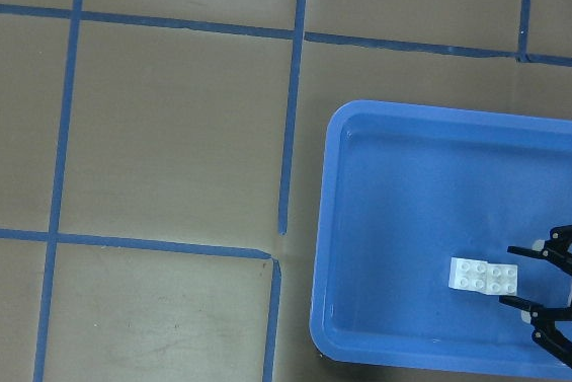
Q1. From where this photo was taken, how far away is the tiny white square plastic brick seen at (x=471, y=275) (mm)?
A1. 488 mm

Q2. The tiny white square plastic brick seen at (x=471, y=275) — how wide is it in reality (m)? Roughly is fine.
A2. 0.03 m

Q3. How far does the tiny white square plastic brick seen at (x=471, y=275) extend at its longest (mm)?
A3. 69 mm

